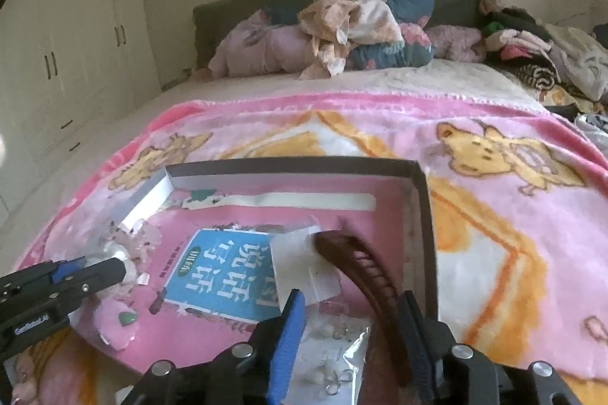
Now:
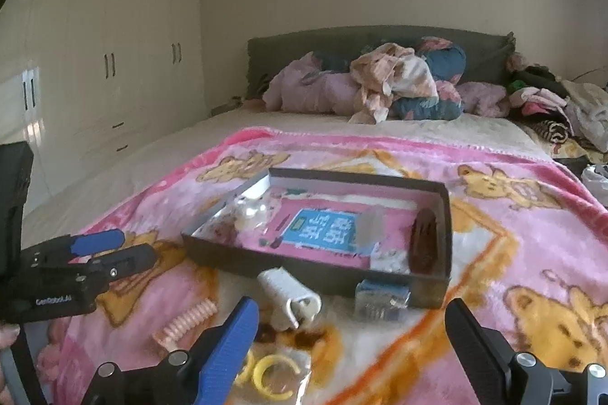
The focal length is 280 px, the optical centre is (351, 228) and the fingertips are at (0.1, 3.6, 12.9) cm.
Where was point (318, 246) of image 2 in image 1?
[208, 311]
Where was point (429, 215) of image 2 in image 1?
[394, 224]
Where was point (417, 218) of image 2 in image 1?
[376, 229]
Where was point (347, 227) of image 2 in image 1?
[256, 262]
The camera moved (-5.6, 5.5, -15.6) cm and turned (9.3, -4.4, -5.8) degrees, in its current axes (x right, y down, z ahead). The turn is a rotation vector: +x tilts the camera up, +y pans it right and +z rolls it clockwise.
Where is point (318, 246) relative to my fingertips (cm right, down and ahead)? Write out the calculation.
Match in image 1: (208, 311)
Lens distortion: too large to triangulate
Depth: about 32.7 cm
Right of the camera = (x - centre x) * depth / focal length = (318 - 351) * 32.7 / 280 = -3.9 cm
Down from the camera = (y - centre y) * depth / focal length = (246 - 228) * 32.7 / 280 = 2.1 cm
From the fingertips = (right, down, depth) - fingertips = (-3.9, 2.1, 32.7) - (0.1, 3.6, 12.9) = (-4.0, -1.5, 19.8) cm
Would closing now pinch that exact spot? no
